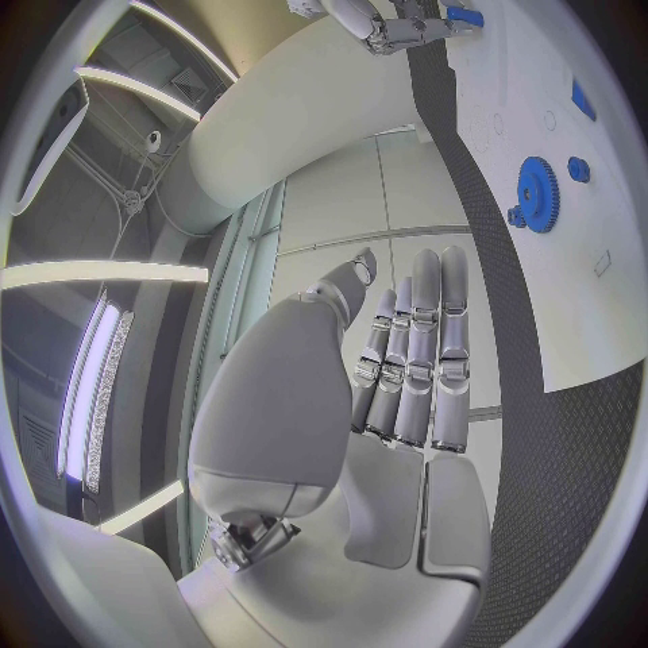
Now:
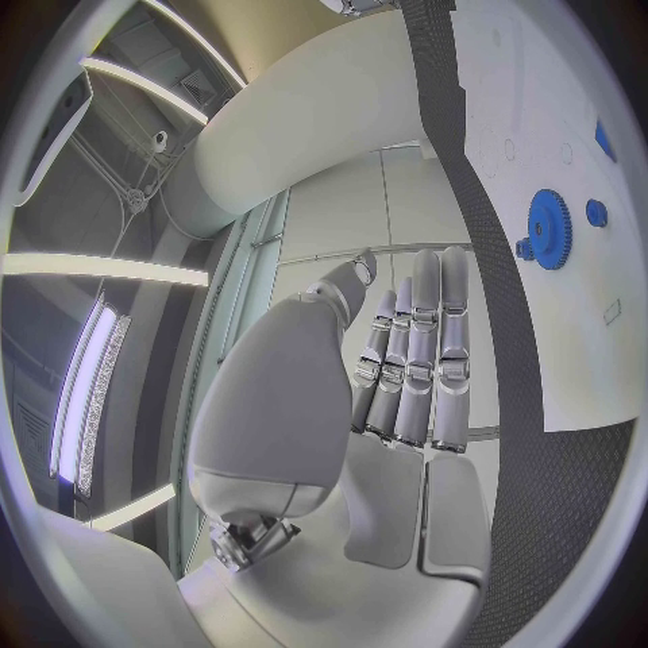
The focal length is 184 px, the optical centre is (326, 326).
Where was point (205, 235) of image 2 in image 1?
[203, 232]
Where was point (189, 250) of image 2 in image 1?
[187, 247]
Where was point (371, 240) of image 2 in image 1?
[370, 227]
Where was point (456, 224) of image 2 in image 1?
[452, 203]
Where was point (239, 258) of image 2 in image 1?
[238, 252]
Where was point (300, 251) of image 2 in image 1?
[298, 241]
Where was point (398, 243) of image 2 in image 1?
[397, 228]
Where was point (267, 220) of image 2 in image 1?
[265, 212]
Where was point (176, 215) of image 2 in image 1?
[172, 214]
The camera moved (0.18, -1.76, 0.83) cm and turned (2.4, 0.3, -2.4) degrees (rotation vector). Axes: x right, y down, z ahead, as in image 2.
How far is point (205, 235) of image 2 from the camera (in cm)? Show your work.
Same point in image 1: (203, 232)
Lens distortion: too large to triangulate
Depth by eye ≈ 188.7 cm
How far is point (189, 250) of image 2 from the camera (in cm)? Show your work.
Same point in image 1: (187, 247)
Lens distortion: too large to triangulate
Depth by eye ≈ 176.3 cm
